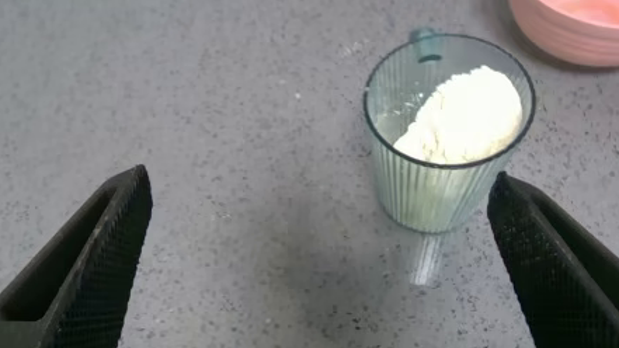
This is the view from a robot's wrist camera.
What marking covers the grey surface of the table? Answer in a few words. Small dark speckles
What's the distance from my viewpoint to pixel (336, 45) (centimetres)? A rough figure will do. 41 centimetres
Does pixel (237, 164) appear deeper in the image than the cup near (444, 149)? Yes
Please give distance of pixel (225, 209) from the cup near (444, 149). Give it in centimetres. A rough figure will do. 17 centimetres
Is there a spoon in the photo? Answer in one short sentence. No, there is no spoon in view.
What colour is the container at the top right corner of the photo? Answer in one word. Pink
